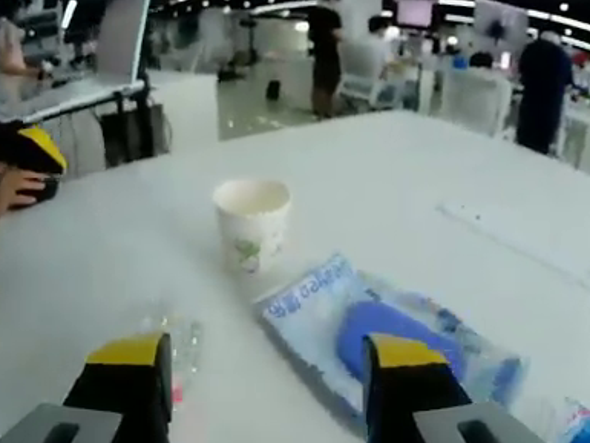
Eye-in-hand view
[INFO] the surface at (310, 281) camera depth: 27.9cm.
[INFO] camera depth of the surface at (109, 295): 27.0cm.
[INFO] depth reading for the surface at (129, 333): 23.5cm.
[INFO] camera-to-surface at (109, 172) distance: 52.9cm.
[INFO] the surface at (262, 39) camera depth: 453.1cm.
